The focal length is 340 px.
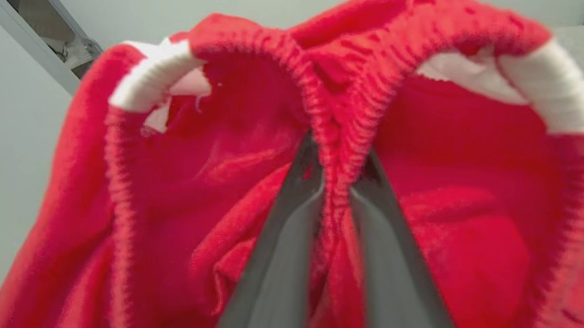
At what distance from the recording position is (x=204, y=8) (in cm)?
63.8

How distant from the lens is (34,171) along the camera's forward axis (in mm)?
521

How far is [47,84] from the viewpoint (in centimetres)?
52.1

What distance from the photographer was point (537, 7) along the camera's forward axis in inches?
18.46

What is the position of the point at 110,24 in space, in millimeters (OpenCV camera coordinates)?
(-404, -311, 736)

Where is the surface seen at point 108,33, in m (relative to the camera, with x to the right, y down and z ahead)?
(-0.417, -0.298, 0.759)

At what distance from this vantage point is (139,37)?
748 millimetres

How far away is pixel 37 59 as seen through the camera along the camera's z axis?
50.1cm

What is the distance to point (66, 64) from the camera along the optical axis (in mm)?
547

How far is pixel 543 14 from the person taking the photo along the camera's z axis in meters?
0.474

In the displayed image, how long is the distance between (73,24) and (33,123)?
36.6 cm
